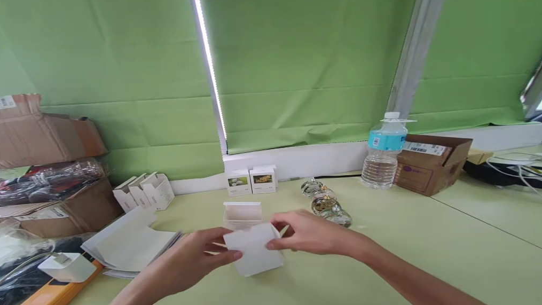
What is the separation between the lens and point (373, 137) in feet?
1.67

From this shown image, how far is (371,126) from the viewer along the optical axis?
0.76 m

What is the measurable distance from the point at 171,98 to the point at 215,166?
0.31 metres

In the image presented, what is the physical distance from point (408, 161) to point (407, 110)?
1.092ft

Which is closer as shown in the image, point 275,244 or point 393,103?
point 275,244

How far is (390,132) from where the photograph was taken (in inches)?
19.37

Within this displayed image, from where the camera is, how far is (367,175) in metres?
0.59

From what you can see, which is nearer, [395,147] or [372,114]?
[395,147]

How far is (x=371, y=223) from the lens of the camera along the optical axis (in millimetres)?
440

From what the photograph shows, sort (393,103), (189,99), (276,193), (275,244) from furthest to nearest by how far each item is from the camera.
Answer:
(393,103) → (276,193) → (189,99) → (275,244)

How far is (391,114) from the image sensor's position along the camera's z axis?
48.3cm

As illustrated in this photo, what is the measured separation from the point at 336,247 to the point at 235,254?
0.15 m

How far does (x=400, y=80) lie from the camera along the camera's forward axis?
646 millimetres

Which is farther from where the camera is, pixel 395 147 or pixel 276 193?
pixel 276 193

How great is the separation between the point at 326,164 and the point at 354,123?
0.913 ft

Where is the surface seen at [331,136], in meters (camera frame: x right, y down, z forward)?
(0.259, -0.094, 0.746)

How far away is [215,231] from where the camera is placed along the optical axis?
0.26 meters

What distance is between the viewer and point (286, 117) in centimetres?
65.6

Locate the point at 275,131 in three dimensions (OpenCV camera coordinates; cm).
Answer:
(1.7, -11.4, 66.9)

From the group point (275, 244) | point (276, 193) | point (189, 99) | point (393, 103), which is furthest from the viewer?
point (393, 103)

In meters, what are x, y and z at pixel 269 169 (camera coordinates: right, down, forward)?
(-0.009, 0.073, 0.561)

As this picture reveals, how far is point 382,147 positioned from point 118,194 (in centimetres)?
77.0

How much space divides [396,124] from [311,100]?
0.29 metres
